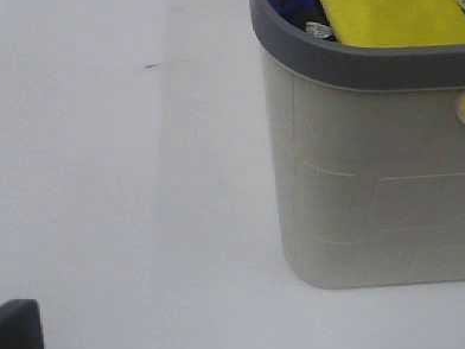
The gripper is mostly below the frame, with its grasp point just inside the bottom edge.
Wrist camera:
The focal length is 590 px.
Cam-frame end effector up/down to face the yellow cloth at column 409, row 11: up
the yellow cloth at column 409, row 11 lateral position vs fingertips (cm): 12 to the right
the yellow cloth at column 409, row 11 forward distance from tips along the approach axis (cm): 39
